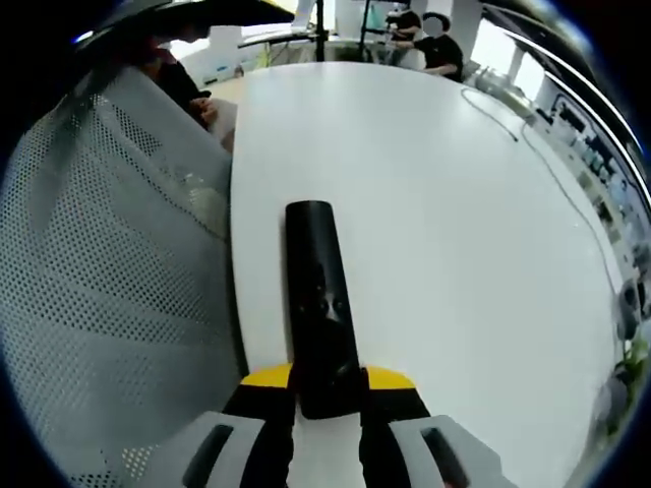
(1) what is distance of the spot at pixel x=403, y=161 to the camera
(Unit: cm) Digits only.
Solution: 21.8
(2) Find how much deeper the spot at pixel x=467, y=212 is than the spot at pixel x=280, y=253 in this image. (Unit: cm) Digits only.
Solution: 2.7
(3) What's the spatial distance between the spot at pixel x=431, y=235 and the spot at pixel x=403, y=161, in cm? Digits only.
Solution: 10.3
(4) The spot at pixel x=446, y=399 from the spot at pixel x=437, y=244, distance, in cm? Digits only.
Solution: 12.6
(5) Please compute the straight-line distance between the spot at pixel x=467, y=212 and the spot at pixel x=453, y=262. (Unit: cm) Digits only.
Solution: 7.1
